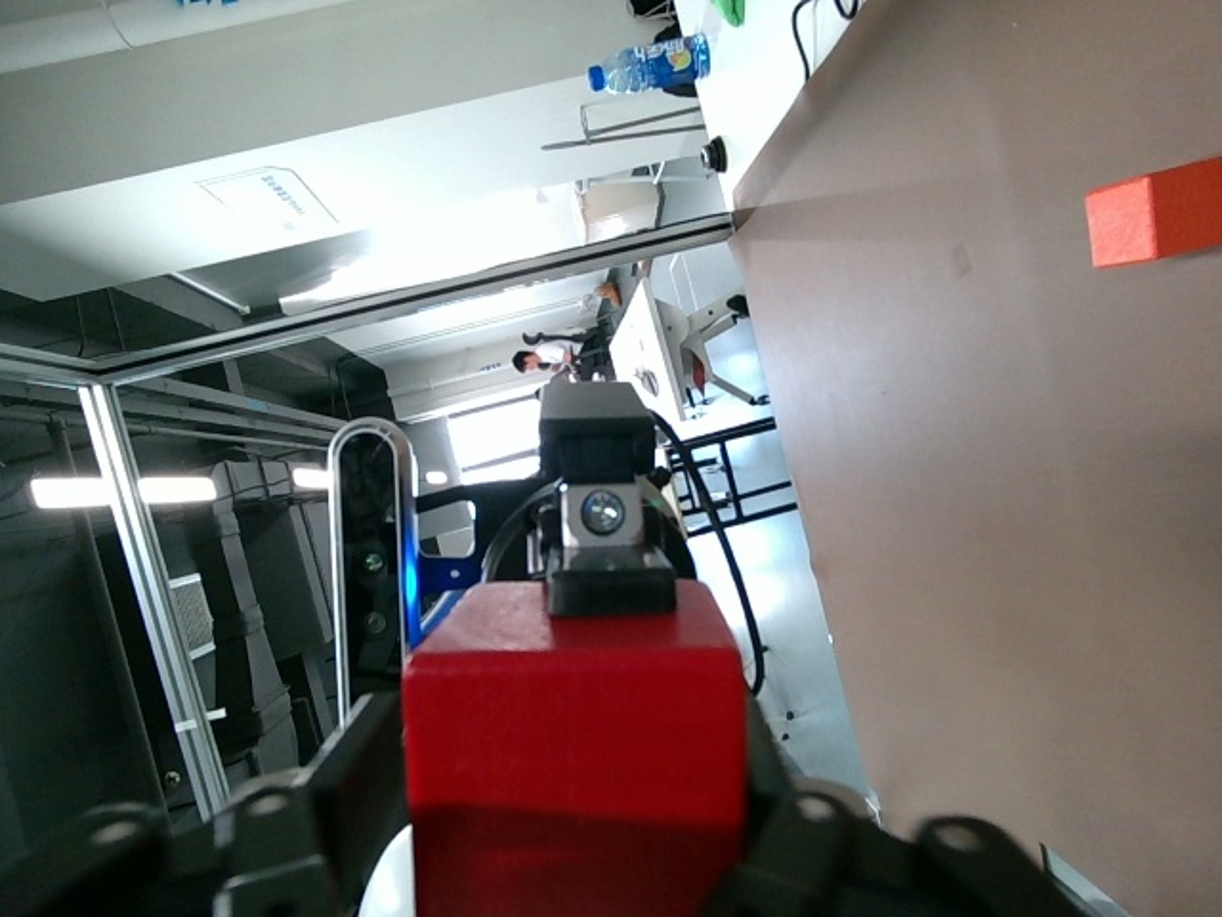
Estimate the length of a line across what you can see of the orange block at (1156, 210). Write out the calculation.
Physical size ≈ 4.8 cm
Edge pixels: (1149, 174), (1166, 257)
Apparent size = √((1166 - 1149)² + (257 - 174)²) = 85 px
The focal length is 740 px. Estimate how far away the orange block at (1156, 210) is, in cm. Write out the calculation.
Distance from the camera = focal length · physical size / apparent size = 740 · 4.8 / 85 = 41.8 cm
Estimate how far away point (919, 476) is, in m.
0.884
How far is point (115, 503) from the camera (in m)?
1.423
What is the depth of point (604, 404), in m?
0.171
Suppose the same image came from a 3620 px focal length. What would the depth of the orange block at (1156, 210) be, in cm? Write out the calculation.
Distance from the camera = focal length · physical size / apparent size = 3620 · 4.8 / 85 = 204.4 cm
